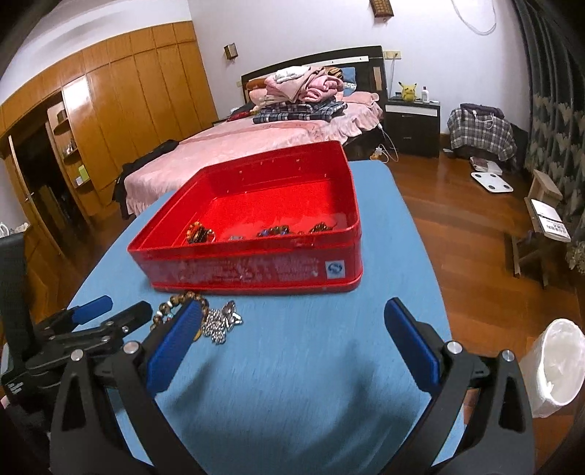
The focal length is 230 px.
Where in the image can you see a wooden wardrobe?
(110, 109)

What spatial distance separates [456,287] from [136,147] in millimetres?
3630

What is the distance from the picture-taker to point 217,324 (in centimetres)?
18.4

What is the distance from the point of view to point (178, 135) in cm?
286.0

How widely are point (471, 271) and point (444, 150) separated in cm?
149.0

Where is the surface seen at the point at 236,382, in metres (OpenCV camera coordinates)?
(-0.044, 0.111, 0.146)

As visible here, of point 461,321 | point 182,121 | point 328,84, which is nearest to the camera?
point 461,321

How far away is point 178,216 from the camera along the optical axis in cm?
31.1

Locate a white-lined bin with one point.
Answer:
(555, 365)

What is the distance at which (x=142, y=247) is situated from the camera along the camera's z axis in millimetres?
231

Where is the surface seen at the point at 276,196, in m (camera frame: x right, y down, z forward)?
(-0.028, -0.072, 0.364)

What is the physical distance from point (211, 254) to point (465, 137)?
208.6 cm

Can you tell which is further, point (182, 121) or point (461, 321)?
point (182, 121)

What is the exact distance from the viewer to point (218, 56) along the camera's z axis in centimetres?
242.0

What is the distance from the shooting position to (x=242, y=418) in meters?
0.121

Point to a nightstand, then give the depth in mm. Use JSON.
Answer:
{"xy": [413, 120], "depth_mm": 1471}

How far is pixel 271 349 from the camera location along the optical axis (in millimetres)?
166

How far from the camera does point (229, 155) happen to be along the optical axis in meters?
0.875

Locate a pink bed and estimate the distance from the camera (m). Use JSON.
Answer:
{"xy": [256, 143], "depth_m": 0.964}

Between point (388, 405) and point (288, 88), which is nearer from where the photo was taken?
point (388, 405)

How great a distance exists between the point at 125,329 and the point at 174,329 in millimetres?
95
